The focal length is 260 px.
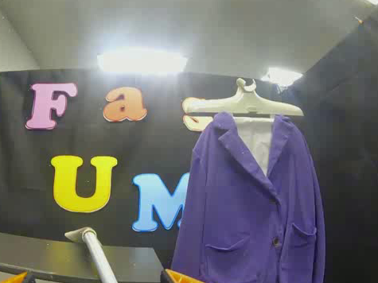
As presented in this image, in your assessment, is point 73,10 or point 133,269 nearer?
point 133,269

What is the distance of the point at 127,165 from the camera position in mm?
1259

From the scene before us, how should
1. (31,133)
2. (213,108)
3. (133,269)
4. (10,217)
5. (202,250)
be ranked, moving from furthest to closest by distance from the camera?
(31,133), (10,217), (213,108), (202,250), (133,269)

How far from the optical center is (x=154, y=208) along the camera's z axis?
1.19 meters

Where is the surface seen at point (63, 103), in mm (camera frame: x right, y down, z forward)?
(-660, -248, 1274)

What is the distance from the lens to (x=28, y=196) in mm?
1012

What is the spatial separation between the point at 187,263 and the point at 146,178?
2.305 feet

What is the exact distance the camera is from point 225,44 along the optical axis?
3.02m

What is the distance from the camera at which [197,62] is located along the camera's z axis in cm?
339.7

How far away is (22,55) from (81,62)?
91.2cm

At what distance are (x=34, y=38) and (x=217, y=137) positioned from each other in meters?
2.67

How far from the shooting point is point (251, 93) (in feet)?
2.80

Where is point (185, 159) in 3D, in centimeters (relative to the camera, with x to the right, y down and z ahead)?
(-1.5, 10.3, 134.0)

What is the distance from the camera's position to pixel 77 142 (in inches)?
48.11

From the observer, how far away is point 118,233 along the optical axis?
1.10 meters

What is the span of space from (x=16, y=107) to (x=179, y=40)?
2.24m

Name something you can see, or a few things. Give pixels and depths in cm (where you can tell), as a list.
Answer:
- white shirt [258, 142]: 75.7 cm
- purple jacket [250, 210]: 65.8 cm
- pale hanger [244, 101]

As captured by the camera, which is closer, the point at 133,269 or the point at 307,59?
the point at 133,269
